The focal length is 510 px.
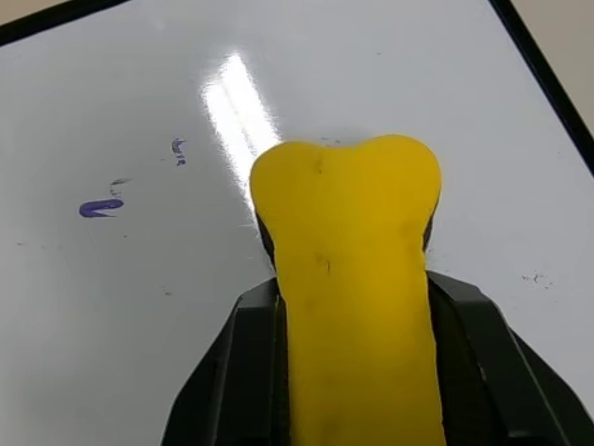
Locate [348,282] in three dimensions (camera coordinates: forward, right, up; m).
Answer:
(0.085, 0.009, -0.010)

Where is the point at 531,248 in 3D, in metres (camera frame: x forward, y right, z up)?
(0.111, 0.052, -0.006)

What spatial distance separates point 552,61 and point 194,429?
0.390 feet

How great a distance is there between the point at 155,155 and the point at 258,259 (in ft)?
0.109

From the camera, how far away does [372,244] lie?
0.290ft

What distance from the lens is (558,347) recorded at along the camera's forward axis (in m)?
0.106

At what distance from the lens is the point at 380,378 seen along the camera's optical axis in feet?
0.260

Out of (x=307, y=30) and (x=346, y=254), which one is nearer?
(x=346, y=254)

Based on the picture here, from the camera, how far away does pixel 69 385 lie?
0.333 feet

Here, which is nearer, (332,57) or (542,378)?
(542,378)

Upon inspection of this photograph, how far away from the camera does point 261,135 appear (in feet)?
0.387

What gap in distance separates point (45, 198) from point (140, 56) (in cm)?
4.0

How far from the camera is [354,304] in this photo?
0.275ft

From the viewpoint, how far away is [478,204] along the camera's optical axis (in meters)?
0.114

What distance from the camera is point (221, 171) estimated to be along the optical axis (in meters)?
0.115

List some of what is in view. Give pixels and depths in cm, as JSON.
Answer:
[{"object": "yellow eraser", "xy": [355, 329], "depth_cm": 8.2}]

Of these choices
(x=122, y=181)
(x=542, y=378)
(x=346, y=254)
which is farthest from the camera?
(x=122, y=181)
